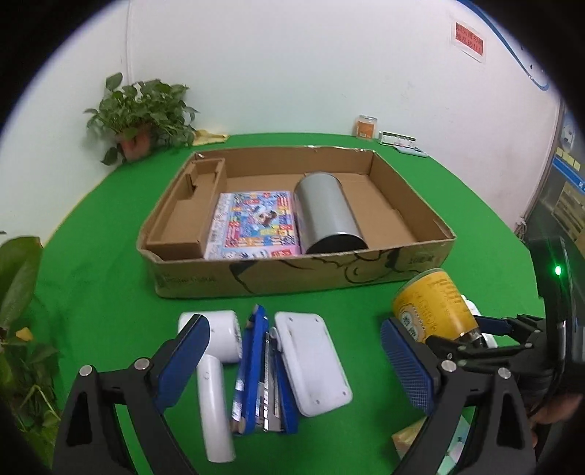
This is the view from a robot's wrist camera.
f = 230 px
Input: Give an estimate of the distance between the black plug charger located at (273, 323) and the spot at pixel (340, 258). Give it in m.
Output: Can't see any black plug charger
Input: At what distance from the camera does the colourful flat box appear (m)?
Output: 0.304 m
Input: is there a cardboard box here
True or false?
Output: True
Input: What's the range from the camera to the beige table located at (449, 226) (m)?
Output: Not in view
